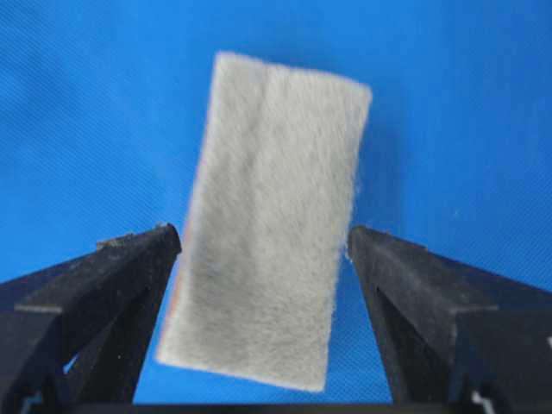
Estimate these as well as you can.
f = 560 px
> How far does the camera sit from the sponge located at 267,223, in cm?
Estimated at 19.2 centimeters.
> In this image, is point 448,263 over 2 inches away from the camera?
yes
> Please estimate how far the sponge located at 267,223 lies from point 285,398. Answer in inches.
roughly 2.7 inches
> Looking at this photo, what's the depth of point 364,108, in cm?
Close to 20.1 centimeters.
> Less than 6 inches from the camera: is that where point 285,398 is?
no
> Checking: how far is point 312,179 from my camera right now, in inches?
About 7.7 inches from the camera.
